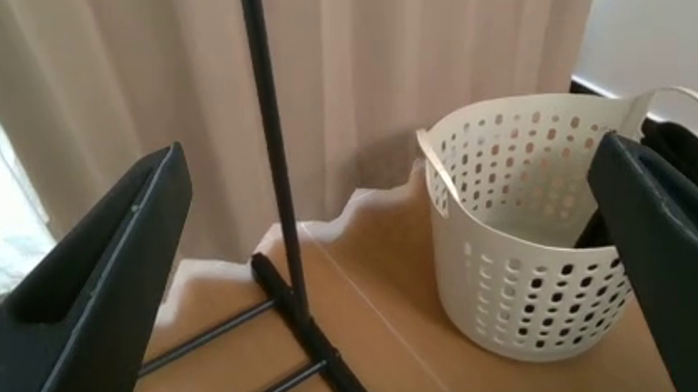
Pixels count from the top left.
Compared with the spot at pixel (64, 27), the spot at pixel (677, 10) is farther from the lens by 431 millimeters.
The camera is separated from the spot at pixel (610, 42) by 1317 millimeters.
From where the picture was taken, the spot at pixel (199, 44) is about 825 millimeters away.
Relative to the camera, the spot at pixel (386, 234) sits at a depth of 1199 millimeters.
